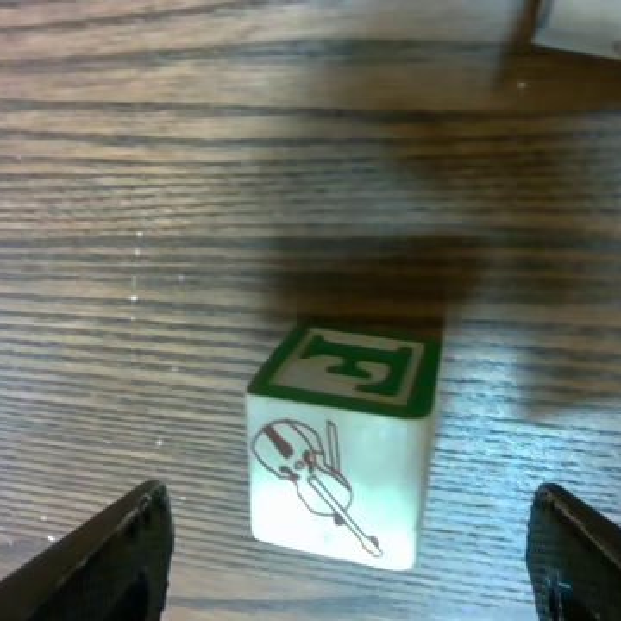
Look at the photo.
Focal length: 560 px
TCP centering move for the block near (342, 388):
Left by 0.1 cm, up by 2.2 cm
